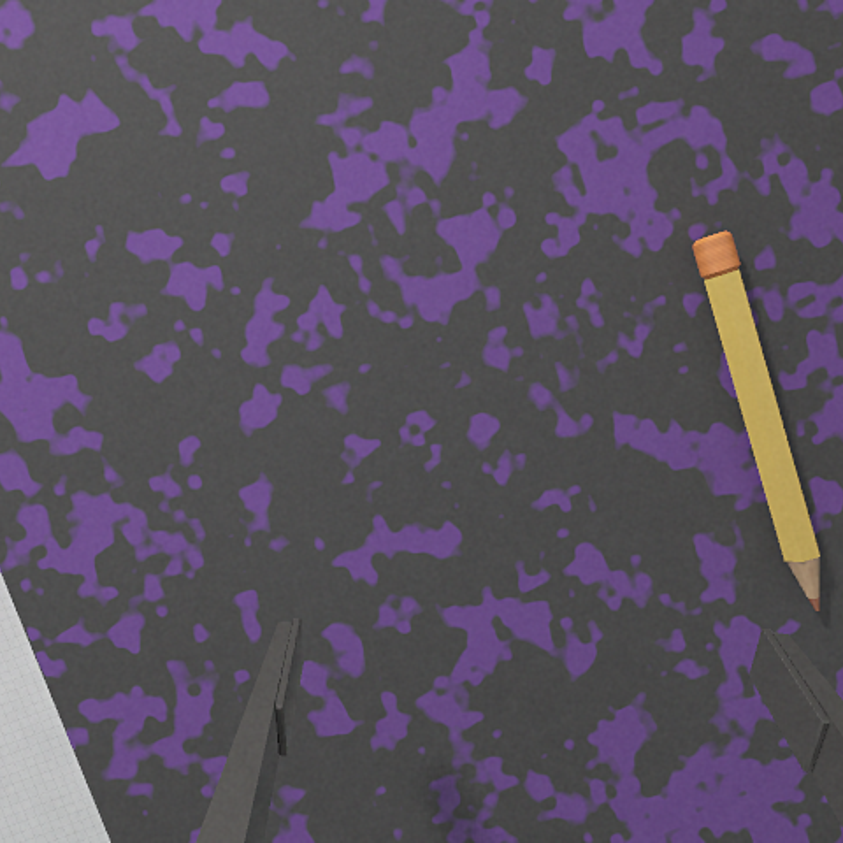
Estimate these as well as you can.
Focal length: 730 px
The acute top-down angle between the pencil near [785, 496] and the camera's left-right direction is 72 degrees.
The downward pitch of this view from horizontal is 83 degrees.
